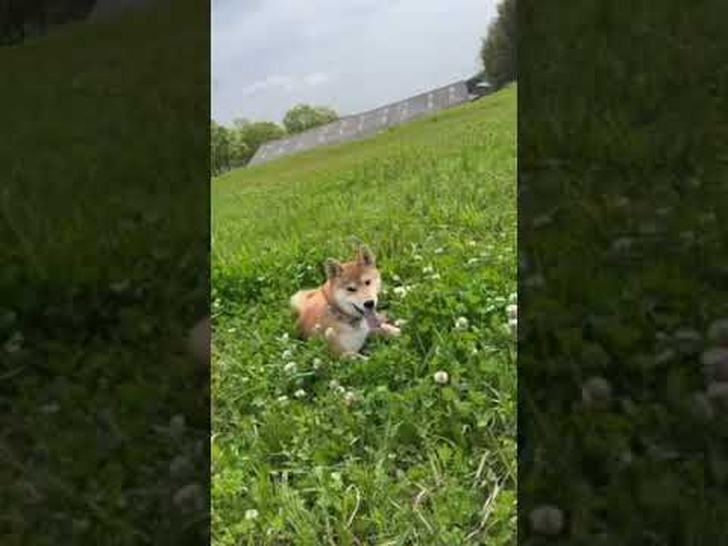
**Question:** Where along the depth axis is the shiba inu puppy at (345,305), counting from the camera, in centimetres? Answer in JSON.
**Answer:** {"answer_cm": 311.8}

